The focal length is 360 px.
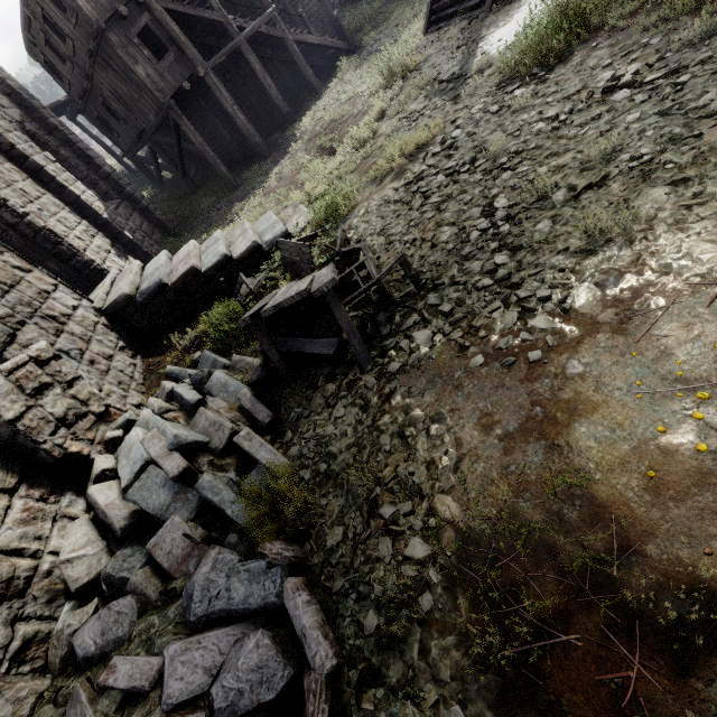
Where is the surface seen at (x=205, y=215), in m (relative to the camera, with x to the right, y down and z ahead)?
(-6.96, -6.51, 16.33)

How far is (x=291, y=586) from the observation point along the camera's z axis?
3168 mm

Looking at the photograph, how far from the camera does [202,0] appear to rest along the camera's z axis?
16656mm

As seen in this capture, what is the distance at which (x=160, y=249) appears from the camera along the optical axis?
1320 cm

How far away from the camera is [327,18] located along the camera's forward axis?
20.5 metres

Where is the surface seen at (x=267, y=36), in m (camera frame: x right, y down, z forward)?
(-4.29, -15.13, 16.84)

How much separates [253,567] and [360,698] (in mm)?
1355

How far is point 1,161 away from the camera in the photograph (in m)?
9.16

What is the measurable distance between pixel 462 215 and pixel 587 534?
4366 mm

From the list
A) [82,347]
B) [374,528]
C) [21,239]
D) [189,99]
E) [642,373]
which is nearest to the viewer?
[642,373]

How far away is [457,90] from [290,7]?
1743 centimetres

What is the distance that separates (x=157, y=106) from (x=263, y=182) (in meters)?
5.54

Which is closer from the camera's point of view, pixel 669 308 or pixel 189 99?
pixel 669 308

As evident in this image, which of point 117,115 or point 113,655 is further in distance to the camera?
point 117,115

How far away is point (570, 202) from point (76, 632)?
6975mm

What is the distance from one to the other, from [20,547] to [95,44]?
18.6 m

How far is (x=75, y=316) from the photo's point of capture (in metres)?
7.28

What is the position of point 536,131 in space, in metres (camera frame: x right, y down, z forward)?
(2.68, -3.43, 5.41)

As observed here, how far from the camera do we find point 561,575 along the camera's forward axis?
2.33 m

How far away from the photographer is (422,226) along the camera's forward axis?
18.7 feet

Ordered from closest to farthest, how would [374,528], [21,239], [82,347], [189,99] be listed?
[374,528], [82,347], [21,239], [189,99]

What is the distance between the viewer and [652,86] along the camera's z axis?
4.47 metres

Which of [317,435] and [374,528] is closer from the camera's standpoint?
[374,528]
